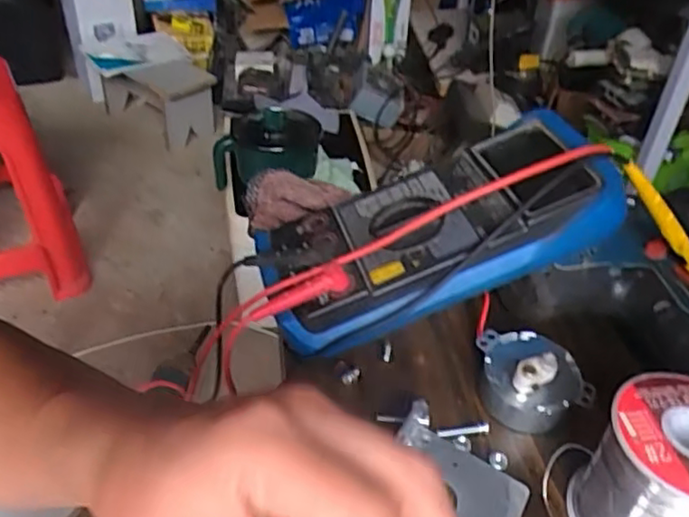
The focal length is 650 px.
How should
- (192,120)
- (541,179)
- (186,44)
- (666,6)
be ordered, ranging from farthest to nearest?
(186,44) > (192,120) > (666,6) > (541,179)

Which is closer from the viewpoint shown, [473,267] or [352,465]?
[352,465]

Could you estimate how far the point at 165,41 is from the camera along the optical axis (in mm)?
2260

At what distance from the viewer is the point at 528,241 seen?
334mm

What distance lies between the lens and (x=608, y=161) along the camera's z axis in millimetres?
334

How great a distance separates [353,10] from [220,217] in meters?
0.886

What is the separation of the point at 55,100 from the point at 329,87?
0.892 m

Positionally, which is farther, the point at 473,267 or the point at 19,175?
the point at 19,175

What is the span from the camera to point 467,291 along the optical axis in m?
0.339

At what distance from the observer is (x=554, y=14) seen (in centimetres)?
167.2

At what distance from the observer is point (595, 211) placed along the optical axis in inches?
13.02

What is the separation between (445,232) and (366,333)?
0.224 feet

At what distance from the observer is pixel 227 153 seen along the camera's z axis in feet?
4.094

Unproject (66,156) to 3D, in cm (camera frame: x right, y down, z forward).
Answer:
(-76.3, -27.9, 177.8)

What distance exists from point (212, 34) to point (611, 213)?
2.240 meters

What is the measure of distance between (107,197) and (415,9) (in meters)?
1.096

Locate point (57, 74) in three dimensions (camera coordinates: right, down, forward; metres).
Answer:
(-1.029, -0.659, 2.322)

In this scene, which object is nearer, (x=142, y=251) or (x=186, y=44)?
(x=142, y=251)

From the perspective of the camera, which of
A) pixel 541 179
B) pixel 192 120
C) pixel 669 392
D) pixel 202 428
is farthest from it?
pixel 192 120

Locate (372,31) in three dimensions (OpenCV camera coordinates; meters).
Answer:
(0.093, -0.746, 2.124)

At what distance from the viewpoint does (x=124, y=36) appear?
223.0cm

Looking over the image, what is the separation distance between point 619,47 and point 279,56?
4.606 ft

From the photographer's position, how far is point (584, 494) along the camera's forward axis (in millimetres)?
311
